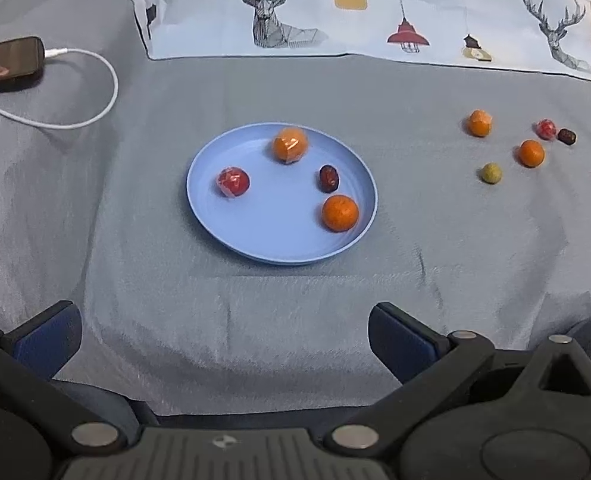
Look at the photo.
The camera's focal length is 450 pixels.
Tell me: the spot at [400, 329] or the spot at [538, 472], which is nearer the camera?
Answer: the spot at [538, 472]
Quick one: the spot at [149, 155] or the spot at [396, 43], which is farther out from the camera?
Answer: the spot at [396, 43]
What's the distance to the spot at [26, 89] from the camera position?
Answer: roughly 0.316 m
I want to know how far the spot at [565, 68] is from the spot at [400, 329].
Answer: roughly 0.876 m
I need to know: is the spot at [565, 68] over 1 m from the camera? True or false?
Answer: false
